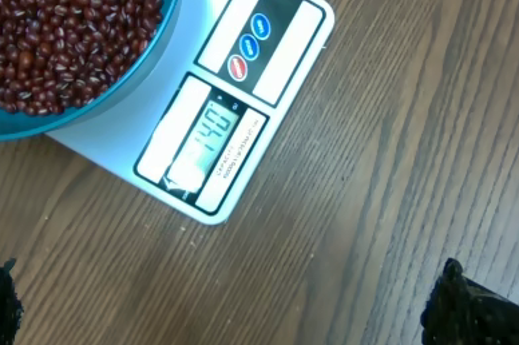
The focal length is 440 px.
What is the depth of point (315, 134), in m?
0.266
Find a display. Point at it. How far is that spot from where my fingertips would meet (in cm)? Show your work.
Where the fingertips would meet: pixel (226, 294), depth ~ 9.5 cm
Display: pixel (212, 130), depth ~ 25.4 cm
Ahead = object depth - fingertip depth = 25.4 - 9.5 = 15.9 cm
Right of the fingertips ~ -1.0 cm
Down from the fingertips ~ -4.0 cm
Straight-line distance = sqrt(ahead**2 + right**2 + down**2) = sqrt(15.9**2 + (-1.0)**2 + (-4.0)**2) = 16.4 cm
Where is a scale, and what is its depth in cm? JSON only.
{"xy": [179, 133], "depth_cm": 25.4}
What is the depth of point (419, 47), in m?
0.269
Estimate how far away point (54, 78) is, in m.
0.225
